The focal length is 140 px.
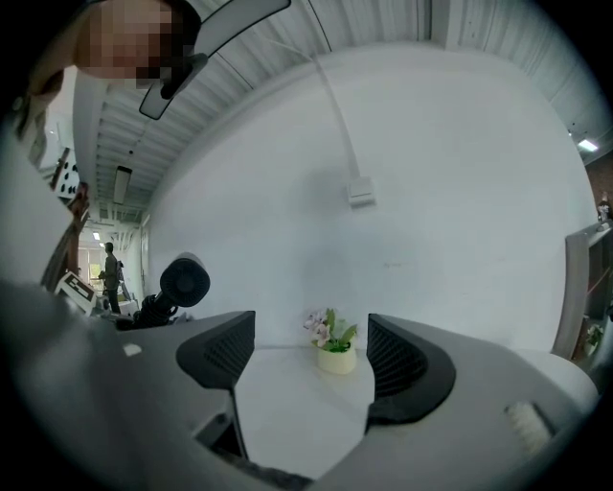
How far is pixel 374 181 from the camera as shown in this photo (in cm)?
47.5

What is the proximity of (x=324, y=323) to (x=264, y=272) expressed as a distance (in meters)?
0.342

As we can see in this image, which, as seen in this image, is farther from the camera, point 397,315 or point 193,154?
point 193,154

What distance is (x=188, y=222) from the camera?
37.62 inches

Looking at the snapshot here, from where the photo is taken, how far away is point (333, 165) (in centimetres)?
53.3

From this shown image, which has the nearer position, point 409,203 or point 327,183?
point 409,203

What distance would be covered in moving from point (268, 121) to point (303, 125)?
266 mm

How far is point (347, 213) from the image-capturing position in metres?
0.509

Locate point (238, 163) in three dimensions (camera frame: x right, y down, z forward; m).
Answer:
(-0.430, -0.480, 0.751)

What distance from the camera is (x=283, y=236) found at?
605 millimetres

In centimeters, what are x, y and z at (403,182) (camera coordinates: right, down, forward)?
(33.4, -21.5, 43.6)

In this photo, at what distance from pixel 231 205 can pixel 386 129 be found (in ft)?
2.780

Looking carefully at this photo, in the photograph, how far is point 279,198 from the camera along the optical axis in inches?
24.48

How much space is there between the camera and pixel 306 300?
55.5 centimetres

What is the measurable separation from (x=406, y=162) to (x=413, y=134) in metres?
0.144

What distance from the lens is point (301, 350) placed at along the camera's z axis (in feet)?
1.739

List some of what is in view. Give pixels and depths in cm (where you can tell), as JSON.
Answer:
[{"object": "corridor", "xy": [112, 273]}, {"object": "dryer", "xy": [184, 282], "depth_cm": 16.5}]

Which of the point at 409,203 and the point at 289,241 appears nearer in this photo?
the point at 409,203
